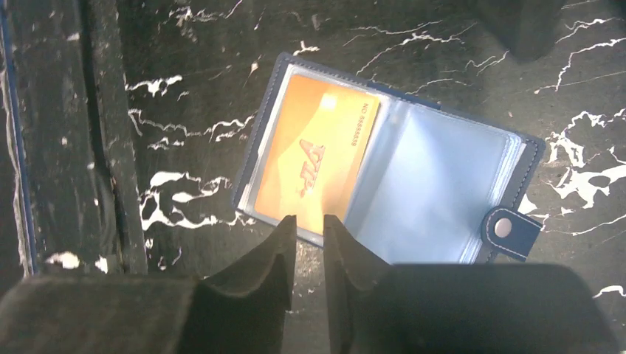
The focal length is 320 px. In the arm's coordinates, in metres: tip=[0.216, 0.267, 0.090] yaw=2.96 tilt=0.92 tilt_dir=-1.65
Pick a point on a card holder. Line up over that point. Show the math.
Card holder: pixel (444, 167)
Where the gripper would land: (314, 209)
Gap right in the image ≈ 0.087 m
Gap up in the image ≈ 0.028 m
Image right, in the arm's axes = (cos(yaw), sin(yaw)) = (cos(2.96), sin(2.96)) = (-0.984, 0.181)
Image up, in the arm's axes = (-sin(yaw), cos(yaw)) = (-0.181, -0.984)
Move = gap right * image right + gap up * image up = 0.087 * (-0.984, 0.181) + 0.028 * (-0.181, -0.984) = (-0.091, -0.012) m
Goal = tip + move = (0.216, 0.267) + (-0.091, -0.012) = (0.125, 0.255) m
Length of the move = sqrt((-0.091)^2 + (-0.012)^2) = 0.092 m
Lined up before moving (within 0.02 m)? 0.092 >= 0.02, so no
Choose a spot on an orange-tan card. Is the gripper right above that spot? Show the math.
Orange-tan card: pixel (327, 116)
Where the gripper would land: (314, 209)
Gap right in the image ≈ 0.009 m
Gap up in the image ≈ 0.065 m
Image right, in the arm's axes = (cos(yaw), sin(yaw)) = (cos(2.96), sin(2.96)) = (-0.984, 0.181)
Image up, in the arm's axes = (-sin(yaw), cos(yaw)) = (-0.181, -0.984)
Move = gap right * image right + gap up * image up = 0.009 * (-0.984, 0.181) + 0.065 * (-0.181, -0.984) = (-0.021, -0.062) m
Goal = tip + move = (0.216, 0.267) + (-0.021, -0.062) = (0.195, 0.205) m
Length of the move = sqrt((-0.021)^2 + (-0.062)^2) = 0.065 m
Lined up (within 0.02 m)? 0.065 >= 0.02, so no
